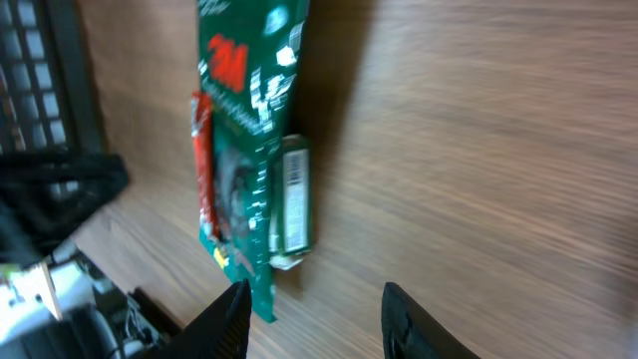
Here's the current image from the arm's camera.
**Would the jaws have to travel up or down in the wrist-cam image to be aimed directly at the packet at (251, 29)?
1: up
2: down**
1: up

**How far left or right should I steer the arm to line up with the packet at (251, 29)?
1: right: 41 millimetres
2: left: 41 millimetres**
2: left: 41 millimetres

**What forward advance puts the fingertips level with the packet at (251, 29)?
1: 299 millimetres
2: 150 millimetres**
2: 150 millimetres

